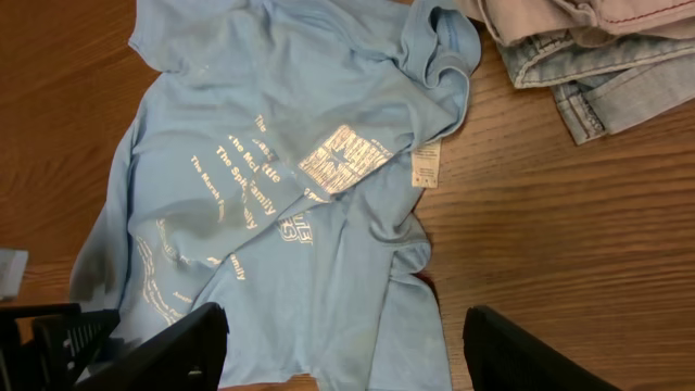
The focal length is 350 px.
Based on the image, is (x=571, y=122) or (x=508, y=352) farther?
(x=571, y=122)

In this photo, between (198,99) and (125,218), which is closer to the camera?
(198,99)

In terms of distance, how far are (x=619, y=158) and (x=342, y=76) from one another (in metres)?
0.22

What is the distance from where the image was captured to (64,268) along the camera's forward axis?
431 mm

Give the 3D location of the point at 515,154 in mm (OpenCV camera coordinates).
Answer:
(130, -30, 267)

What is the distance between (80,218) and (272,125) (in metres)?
0.28

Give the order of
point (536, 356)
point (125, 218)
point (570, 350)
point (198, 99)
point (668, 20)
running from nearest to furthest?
point (536, 356) → point (668, 20) → point (570, 350) → point (198, 99) → point (125, 218)

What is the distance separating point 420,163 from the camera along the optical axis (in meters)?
0.29

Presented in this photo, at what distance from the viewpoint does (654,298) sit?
0.801 feet

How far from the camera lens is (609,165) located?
9.76 inches

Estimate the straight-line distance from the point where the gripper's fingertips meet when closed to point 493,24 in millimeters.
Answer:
196

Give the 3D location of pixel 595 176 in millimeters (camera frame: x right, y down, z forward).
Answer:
(181, -13, 251)

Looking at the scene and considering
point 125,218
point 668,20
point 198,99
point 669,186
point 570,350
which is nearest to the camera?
point 668,20

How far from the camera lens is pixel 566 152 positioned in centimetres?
25.6

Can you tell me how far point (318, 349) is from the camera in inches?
12.87

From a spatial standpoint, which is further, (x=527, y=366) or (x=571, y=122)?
(x=571, y=122)

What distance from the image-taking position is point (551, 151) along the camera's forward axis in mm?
259

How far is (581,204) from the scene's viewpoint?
255 mm

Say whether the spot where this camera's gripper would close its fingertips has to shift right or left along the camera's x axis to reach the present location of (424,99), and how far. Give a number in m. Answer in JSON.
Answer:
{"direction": "right", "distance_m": 0.058}

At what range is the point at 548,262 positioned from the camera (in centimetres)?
26.4

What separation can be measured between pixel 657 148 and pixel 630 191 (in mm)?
33

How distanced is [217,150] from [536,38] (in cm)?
28.4

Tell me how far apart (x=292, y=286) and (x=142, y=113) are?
0.802ft

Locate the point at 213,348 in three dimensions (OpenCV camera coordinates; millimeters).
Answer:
(-32, 38, 86)

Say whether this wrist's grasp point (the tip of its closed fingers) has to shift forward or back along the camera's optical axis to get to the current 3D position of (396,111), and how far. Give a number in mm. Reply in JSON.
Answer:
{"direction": "forward", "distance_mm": 176}

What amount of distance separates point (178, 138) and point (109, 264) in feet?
0.55

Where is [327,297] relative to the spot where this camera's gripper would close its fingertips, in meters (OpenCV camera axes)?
(-0.015, 0.059, 0.227)
